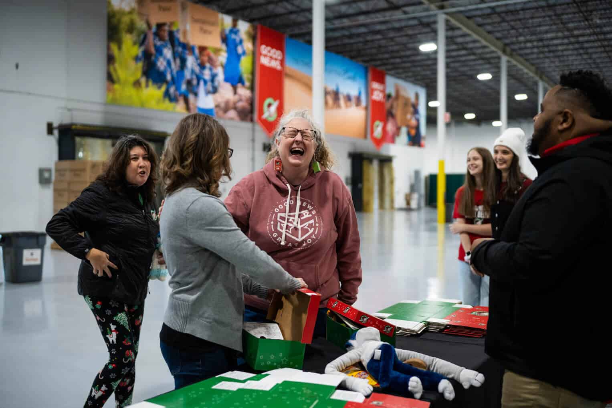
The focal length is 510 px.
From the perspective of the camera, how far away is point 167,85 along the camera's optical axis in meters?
12.4

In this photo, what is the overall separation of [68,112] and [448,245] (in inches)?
349

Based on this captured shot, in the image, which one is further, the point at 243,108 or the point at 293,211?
the point at 243,108

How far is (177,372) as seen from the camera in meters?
1.78

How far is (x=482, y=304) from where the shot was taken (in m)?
3.67

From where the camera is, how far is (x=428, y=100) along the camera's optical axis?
30.3 meters

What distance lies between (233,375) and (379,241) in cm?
987

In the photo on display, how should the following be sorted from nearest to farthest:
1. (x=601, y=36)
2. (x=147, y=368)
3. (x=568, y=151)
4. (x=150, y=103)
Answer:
(x=568, y=151), (x=147, y=368), (x=150, y=103), (x=601, y=36)

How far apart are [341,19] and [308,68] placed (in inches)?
85.7

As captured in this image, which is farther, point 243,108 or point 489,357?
point 243,108

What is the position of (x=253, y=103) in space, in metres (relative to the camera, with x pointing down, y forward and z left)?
(-2.93, 14.70, 1.52)

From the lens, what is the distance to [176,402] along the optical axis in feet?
4.70

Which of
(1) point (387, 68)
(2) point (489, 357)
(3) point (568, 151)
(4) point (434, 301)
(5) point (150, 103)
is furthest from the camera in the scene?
(1) point (387, 68)

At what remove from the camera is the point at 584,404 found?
1347 millimetres

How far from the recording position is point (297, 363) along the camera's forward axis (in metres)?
1.75

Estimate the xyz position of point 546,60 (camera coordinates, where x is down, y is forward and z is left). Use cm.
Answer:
(-601, 2116, -1007)

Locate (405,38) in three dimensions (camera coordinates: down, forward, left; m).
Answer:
(-5.92, 18.06, -3.57)

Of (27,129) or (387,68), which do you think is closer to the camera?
(27,129)

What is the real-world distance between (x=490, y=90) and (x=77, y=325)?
25.7 meters

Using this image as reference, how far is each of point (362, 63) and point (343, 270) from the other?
2075 cm

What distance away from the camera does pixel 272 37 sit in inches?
567

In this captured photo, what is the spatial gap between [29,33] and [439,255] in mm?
9392

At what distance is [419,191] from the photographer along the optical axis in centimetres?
2902
